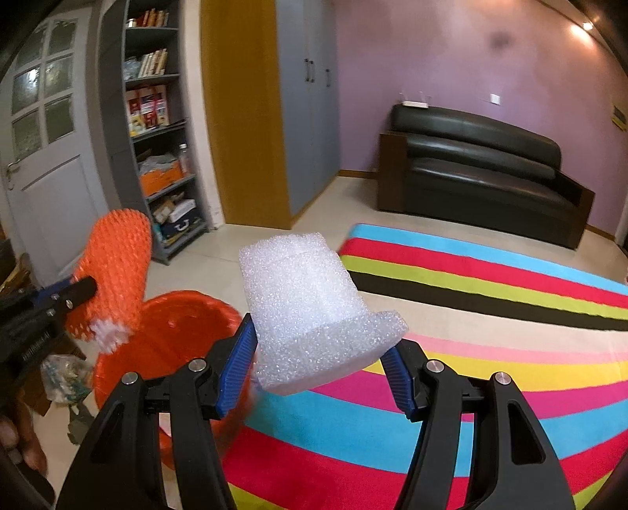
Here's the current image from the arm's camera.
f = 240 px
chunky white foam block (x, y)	<310, 310>
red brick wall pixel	no red brick wall in this image
